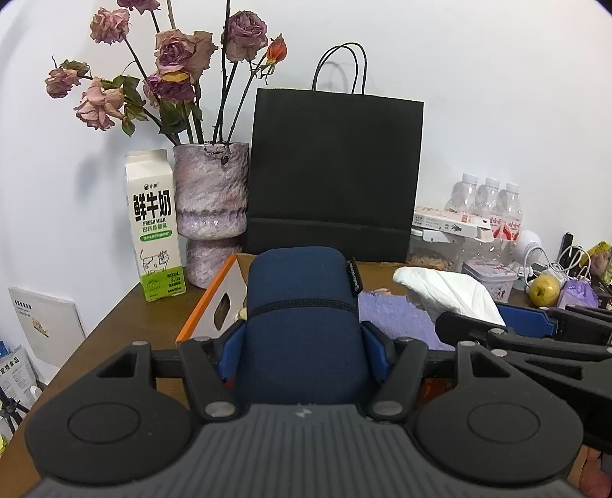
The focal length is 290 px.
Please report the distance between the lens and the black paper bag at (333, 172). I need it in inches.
16 in
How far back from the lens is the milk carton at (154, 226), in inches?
15 in
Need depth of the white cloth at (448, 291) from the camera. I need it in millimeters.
150 mm
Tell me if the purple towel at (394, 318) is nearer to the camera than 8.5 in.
no
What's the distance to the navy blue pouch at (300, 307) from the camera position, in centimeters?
14 cm
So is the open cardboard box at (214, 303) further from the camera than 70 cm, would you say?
no
